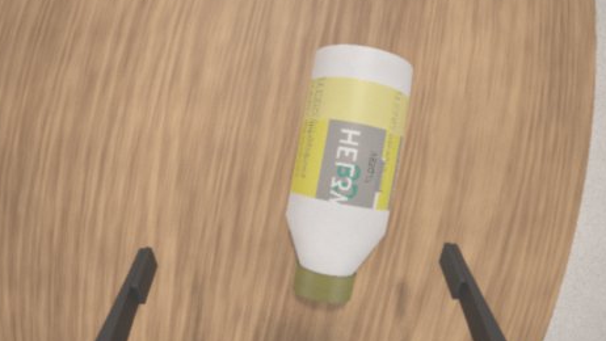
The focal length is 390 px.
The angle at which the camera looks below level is 89°.
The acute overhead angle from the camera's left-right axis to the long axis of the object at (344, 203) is 80°.
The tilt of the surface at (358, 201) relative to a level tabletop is 12°.
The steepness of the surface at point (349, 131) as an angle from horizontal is 10°.
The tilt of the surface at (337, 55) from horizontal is 38°.
